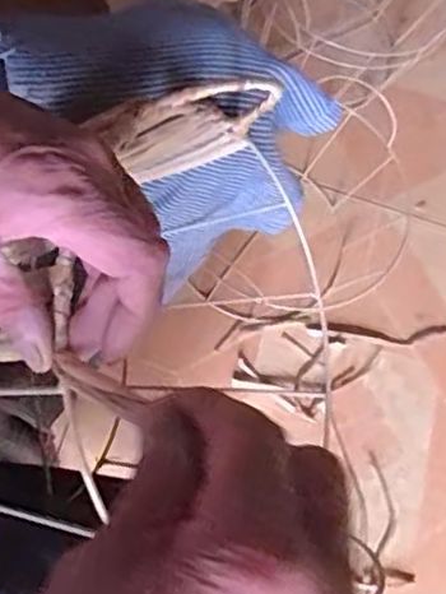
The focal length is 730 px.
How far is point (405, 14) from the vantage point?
3.515 ft

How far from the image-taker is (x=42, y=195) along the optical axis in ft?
0.82

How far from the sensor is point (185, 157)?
0.48 m

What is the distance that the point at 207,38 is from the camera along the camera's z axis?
0.47 meters

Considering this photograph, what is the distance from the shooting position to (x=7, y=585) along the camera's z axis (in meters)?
0.38

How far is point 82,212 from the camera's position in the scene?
0.25 m

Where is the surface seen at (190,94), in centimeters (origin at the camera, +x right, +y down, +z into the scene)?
(-1.6, -10.0, 35.2)

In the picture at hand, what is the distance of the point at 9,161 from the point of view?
25.3cm

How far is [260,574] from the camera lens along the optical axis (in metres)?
0.19

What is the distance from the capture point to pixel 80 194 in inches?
10.03
